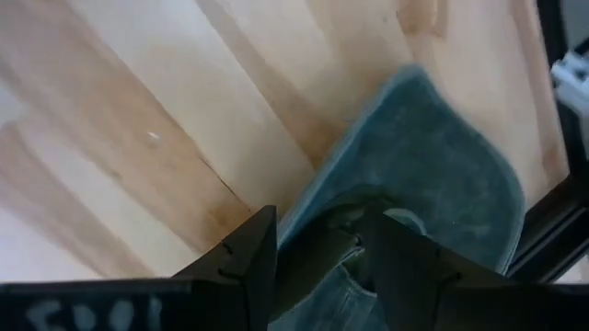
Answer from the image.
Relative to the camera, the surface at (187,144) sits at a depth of 7.6 inches.
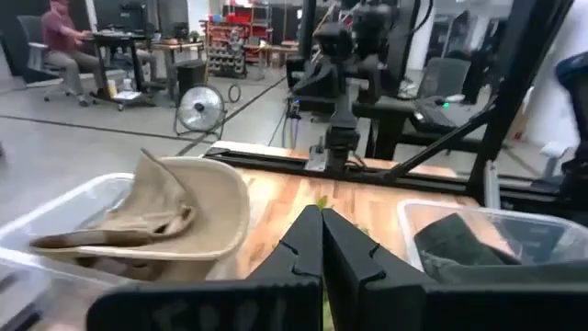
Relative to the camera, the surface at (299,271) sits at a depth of 2.4 inches.
